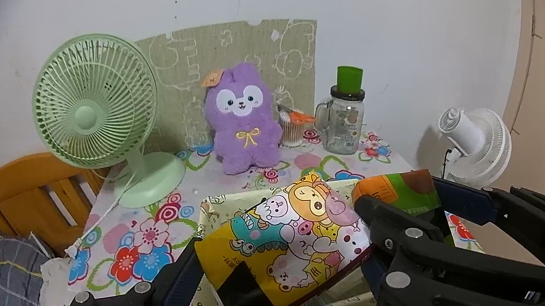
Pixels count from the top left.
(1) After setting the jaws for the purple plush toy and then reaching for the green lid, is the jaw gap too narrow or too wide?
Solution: too wide
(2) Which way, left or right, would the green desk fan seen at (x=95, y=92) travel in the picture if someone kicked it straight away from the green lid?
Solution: left
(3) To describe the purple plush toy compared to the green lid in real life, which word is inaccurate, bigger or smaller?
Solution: smaller
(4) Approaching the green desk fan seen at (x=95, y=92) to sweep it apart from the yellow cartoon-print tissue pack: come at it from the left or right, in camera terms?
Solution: right
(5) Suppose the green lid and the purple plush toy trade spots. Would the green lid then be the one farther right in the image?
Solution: no
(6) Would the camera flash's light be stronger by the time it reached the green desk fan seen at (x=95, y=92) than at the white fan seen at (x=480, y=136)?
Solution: yes
